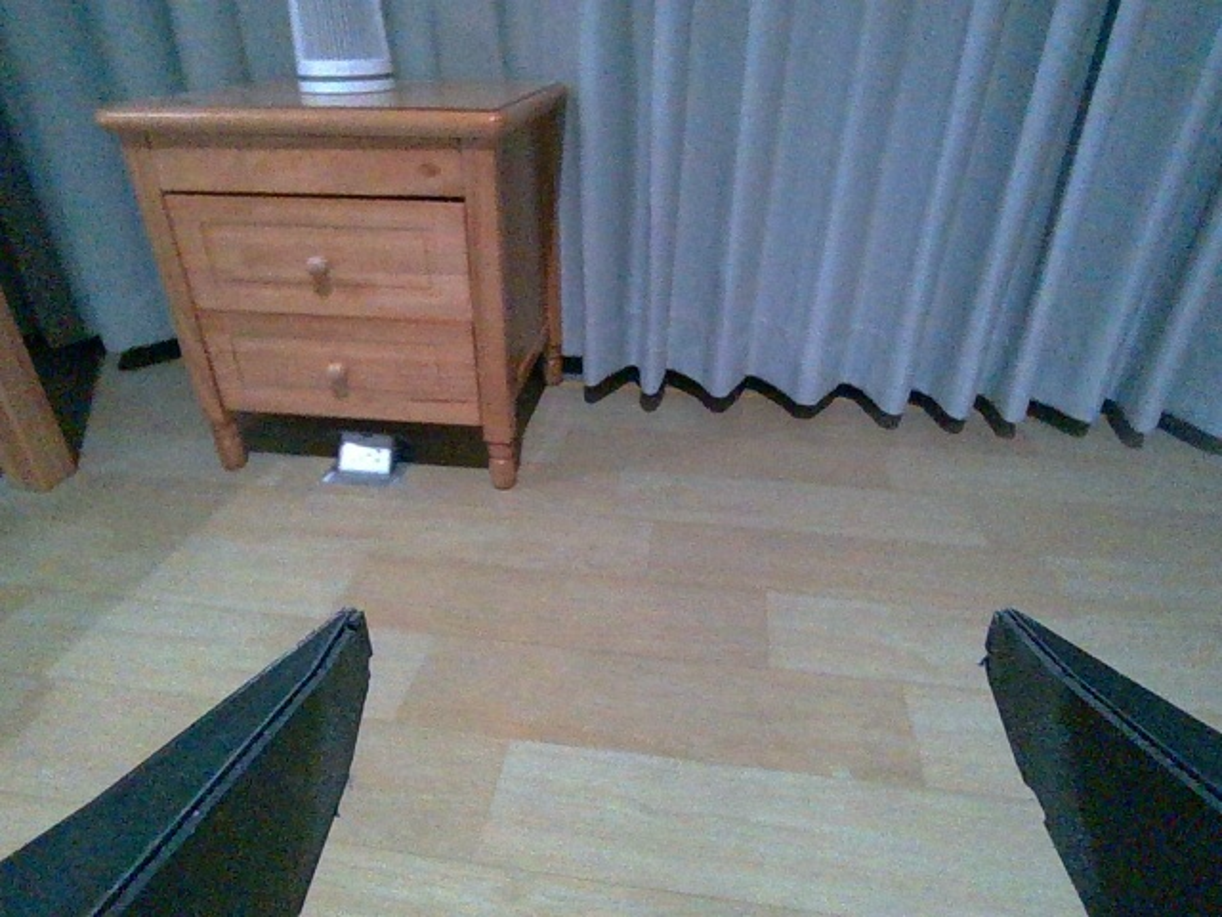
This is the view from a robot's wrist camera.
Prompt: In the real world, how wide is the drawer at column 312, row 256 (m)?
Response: 0.13 metres

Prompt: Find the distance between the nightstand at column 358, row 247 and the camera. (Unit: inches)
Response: 35 inches

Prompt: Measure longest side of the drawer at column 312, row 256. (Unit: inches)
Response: 14 inches

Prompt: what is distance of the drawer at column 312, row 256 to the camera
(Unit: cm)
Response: 90 centimetres

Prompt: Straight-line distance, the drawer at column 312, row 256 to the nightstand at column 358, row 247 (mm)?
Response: 60 millimetres

